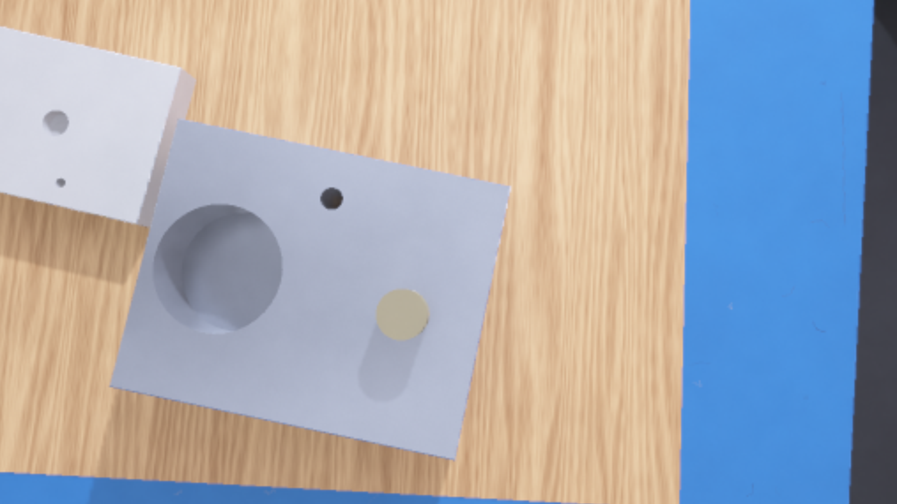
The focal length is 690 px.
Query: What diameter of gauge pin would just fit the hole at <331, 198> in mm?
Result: 10
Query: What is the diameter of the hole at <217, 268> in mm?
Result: 54
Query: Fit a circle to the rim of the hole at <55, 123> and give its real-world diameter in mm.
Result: 13
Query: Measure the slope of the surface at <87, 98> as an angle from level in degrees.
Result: 0
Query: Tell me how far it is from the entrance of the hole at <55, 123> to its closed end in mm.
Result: 6
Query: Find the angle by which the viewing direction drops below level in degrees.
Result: 85
